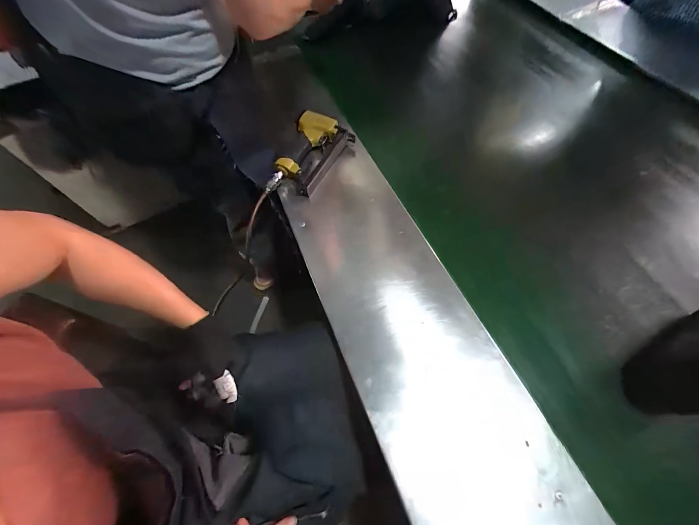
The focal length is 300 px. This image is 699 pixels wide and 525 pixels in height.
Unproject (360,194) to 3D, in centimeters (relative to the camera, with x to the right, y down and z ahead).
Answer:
(2.5, -16.2, 71.5)

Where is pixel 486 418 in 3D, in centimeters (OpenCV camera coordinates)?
(19.3, 21.8, 42.1)

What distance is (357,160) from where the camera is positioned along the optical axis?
26.92 inches

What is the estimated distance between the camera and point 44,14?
41.0 cm

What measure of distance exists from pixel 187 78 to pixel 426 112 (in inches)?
41.63

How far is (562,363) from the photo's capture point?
0.51 meters

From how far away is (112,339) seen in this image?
0.47m

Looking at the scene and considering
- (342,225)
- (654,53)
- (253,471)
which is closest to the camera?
(253,471)

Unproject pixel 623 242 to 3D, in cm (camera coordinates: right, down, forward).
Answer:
(55.6, -4.0, 60.9)

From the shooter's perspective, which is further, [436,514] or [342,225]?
[342,225]

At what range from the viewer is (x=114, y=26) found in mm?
395

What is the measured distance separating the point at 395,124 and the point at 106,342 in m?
1.30

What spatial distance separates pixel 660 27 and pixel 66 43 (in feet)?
4.71

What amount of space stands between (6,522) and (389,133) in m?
1.47

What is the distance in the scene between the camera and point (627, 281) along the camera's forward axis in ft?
1.71

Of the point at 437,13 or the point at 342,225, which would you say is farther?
the point at 437,13

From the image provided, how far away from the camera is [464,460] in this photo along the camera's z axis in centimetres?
40.3

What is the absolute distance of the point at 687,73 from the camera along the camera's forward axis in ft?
2.88

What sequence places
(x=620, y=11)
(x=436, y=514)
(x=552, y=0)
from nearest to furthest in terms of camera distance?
1. (x=436, y=514)
2. (x=620, y=11)
3. (x=552, y=0)

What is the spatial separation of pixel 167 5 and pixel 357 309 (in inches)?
19.35

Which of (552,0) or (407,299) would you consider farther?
(552,0)

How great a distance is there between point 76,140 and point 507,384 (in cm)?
125.2

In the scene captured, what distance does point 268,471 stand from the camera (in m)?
0.49
